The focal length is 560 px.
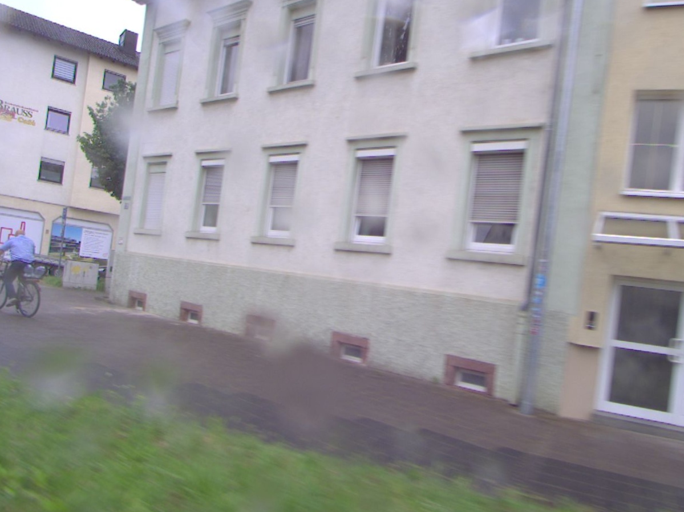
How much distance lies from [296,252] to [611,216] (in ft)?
21.4

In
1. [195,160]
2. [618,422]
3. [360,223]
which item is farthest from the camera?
[195,160]

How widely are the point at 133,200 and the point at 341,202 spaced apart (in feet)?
26.7

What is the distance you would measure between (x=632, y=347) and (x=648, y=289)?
0.84m

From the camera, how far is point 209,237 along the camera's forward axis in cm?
1430

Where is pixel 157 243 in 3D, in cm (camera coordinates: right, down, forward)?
(-503, -32, 1591)

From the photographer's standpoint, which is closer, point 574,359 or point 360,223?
point 574,359

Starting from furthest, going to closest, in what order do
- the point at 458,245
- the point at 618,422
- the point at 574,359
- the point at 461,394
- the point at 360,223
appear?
the point at 360,223, the point at 458,245, the point at 461,394, the point at 574,359, the point at 618,422

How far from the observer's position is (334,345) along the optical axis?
11092mm

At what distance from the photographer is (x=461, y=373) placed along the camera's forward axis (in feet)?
30.7

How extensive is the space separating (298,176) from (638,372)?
7692 millimetres

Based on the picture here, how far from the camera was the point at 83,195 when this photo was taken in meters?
33.7

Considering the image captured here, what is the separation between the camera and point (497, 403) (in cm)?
847

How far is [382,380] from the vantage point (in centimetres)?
915

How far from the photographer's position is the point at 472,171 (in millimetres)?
9613

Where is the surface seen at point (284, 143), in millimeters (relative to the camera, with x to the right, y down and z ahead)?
(-1256, -2418, 12861)

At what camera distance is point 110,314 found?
1424cm

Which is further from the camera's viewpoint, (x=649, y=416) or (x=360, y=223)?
(x=360, y=223)

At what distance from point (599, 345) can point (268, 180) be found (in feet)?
26.7

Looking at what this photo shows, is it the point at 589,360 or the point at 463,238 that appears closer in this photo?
the point at 589,360

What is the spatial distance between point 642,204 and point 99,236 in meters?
32.7

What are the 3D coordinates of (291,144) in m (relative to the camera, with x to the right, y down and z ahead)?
(-1.08, -2.35, 12.60)

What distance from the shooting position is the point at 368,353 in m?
10.6
